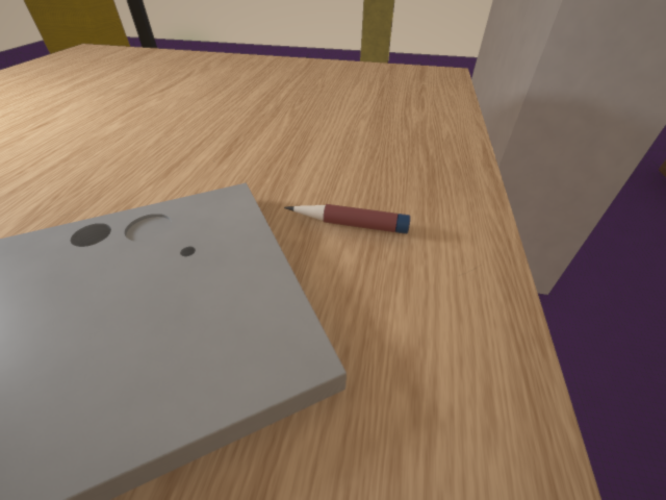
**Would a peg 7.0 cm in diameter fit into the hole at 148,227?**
no

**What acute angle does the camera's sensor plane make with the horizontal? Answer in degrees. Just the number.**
47

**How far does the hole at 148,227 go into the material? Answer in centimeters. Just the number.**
0.3

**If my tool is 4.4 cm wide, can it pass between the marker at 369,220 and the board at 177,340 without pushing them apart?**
no

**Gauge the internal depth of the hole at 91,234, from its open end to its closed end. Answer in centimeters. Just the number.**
1.5

